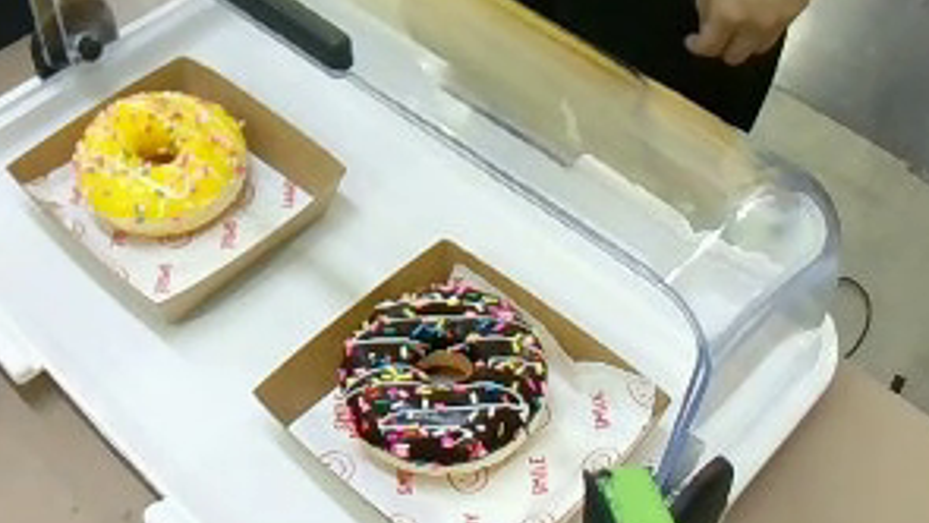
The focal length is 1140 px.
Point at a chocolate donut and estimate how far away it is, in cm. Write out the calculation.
Position in the image: (442, 370)
Edges: (348, 407), (541, 348)
Size in pixels = sqrt((541 - 348)^2 + (407 - 348)^2) = 202 px
Real size: about 9.0 cm
Distance from the camera = focal length * real size / size in pixels = 1140 * 9.0 / 202 = 50.8 cm
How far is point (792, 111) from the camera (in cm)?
181.1
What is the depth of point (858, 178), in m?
1.687
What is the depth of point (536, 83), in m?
0.419
